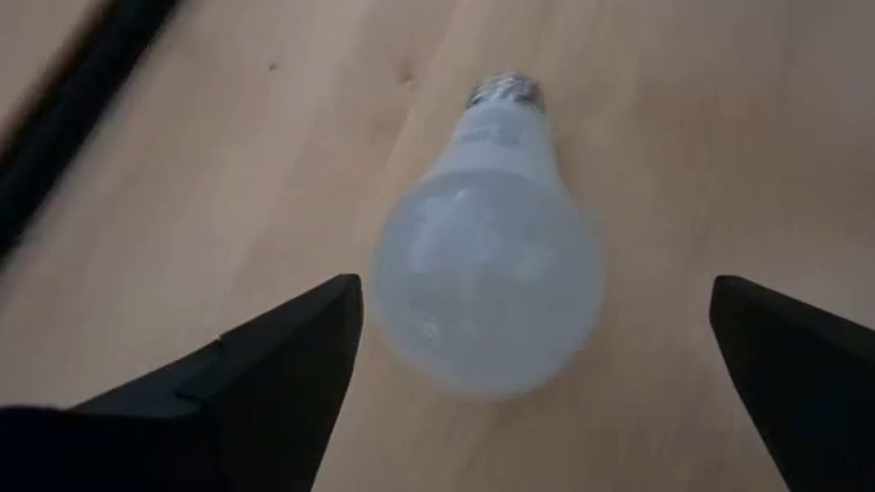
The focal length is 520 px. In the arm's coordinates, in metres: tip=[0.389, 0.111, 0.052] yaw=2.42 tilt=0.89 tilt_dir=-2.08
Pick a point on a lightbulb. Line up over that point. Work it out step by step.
Lightbulb: pixel (484, 275)
Going straight down, the gripper lands at: (565, 353)
Offset right in the image ≈ -0.012 m
Offset up in the image ≈ 0.007 m
Image right, in the arm's axes = (cos(yaw), sin(yaw)) = (cos(2.42), sin(2.42)) = (-0.751, 0.661)
Image up, in the arm's axes = (-sin(yaw), cos(yaw)) = (-0.661, -0.751)
Move = offset right × image right + offset up × image up = -0.012 × (-0.751, 0.661) + 0.007 × (-0.661, -0.751) = (0.004, -0.013) m
New position = tip + move = (0.389, 0.111) + (0.004, -0.013) = (0.393, 0.098) m
Length of the move = √(0.004² + (-0.013)²) = 0.014 m
Lined up already (within 0.02 m)? 0.014 < 0.02, so yes
